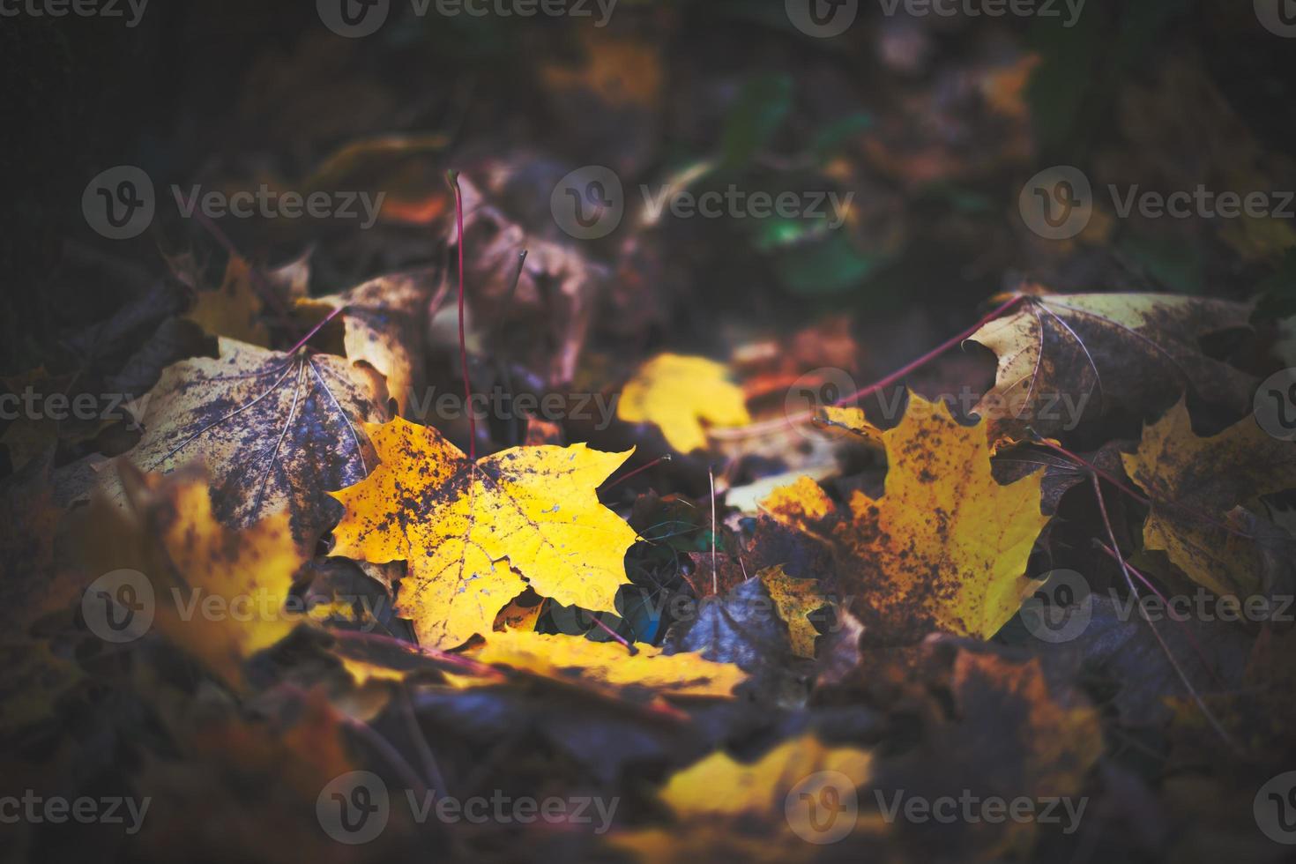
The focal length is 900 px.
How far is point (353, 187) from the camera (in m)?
0.47
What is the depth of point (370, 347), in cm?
35.6
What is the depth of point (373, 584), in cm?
31.2
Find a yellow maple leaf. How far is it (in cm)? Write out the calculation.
Pixel: (484, 527)
Opposite edges: (346, 515), (634, 540)
Size in pixels = sqrt((634 - 346)^2 + (540 - 515)^2) = 289 px
True size: about 10.0 cm
Depth = focal length * true size / size in pixels = 900 * 10.0 / 289 = 31.1 cm
